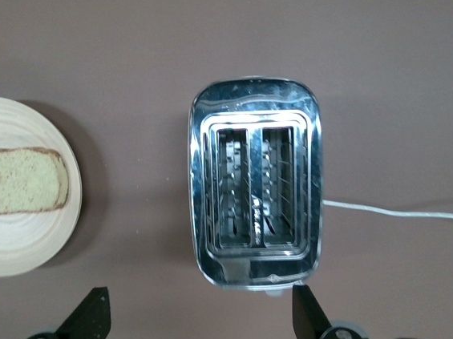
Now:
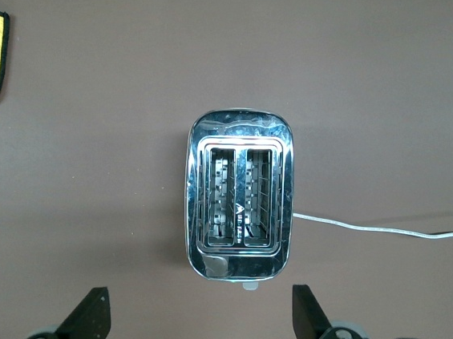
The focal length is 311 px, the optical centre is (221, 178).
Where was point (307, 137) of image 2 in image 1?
[333, 109]
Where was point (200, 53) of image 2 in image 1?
[201, 17]
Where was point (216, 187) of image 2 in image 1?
[229, 175]
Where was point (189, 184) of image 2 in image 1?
[193, 175]
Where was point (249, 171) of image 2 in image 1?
[266, 154]
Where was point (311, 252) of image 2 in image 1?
[343, 244]
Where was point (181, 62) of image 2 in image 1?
[180, 31]
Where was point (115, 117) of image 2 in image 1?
[109, 100]
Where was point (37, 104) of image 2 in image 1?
[21, 92]
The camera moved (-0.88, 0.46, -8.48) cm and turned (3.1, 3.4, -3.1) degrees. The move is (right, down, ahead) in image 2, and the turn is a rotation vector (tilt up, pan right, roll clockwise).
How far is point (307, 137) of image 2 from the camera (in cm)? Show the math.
Same point in image 1: (333, 109)
Lens distortion: small
With the camera's turn undone = (333, 109) rotated by (-3.1, -3.4, 3.1) degrees = (315, 133)
Parallax in x = 315 − 307 = 8 px, too small to triangulate
Depth by eye ≈ 61.9 cm
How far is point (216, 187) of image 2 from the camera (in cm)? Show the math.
Same point in image 1: (229, 175)
Lens distortion: small
With the camera's turn undone = (229, 175) rotated by (-3.1, -3.4, 3.1) degrees = (210, 192)
Parallax in x = 210 − 216 = -6 px, too small to triangulate
Depth by eye ≈ 54.3 cm
